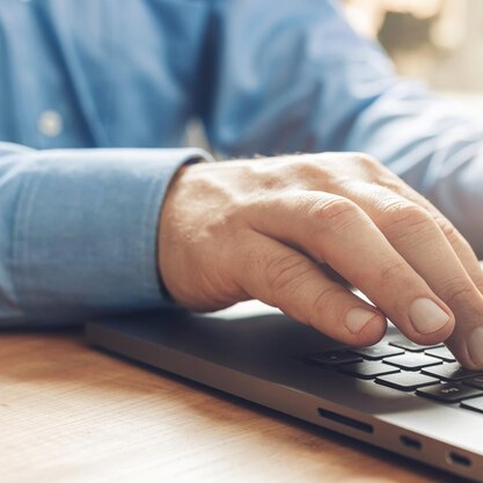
Which is nearer to us in this shot, the shirt cuff seen at [93, 231] or the laptop keyboard? Tell me briefly.
The laptop keyboard, by the look of it.

I need to know: is the point at [198, 221] over 10 inches from the camera? Write 1 for yes and 0 for no.
1

what is distance between the point at [198, 221] and the shirt cuff seen at [93, 231]
Give it in inches. Tell me briefly.
About 2.5 inches, straight-line.

Estimate the camera's range to the point at [401, 365]. Give it in inches. Tell me briefly.
Roughly 19.9 inches from the viewpoint.

is the camera less than 9 inches away from the point at [187, 350]
Write 1 for yes and 0 for no.
0

The point at [401, 365] is how far from the laptop keyboard seen at [465, 387]? Give it in inches. Answer in a sentence.
That's roughly 1.3 inches.

What is the depth value of the point at [109, 400]? Give it in inches. Tell me briefly.
Close to 20.1 inches.

